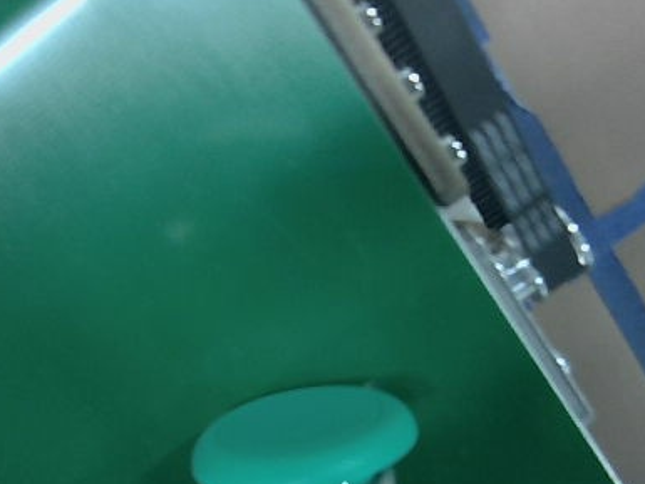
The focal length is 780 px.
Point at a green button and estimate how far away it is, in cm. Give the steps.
Position in the image: (302, 451)
Edges: (193, 472), (417, 432)
Size in the image = sqrt((417 - 193)**2 + (472 - 432)**2) = 228 px
True size ~ 4.1 cm
Distance = focal length * true size / size in the image = 780 * 4.1 / 228 = 14.0 cm
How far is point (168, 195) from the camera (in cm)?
13.9
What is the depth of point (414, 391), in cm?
15.3
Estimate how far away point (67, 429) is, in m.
0.150
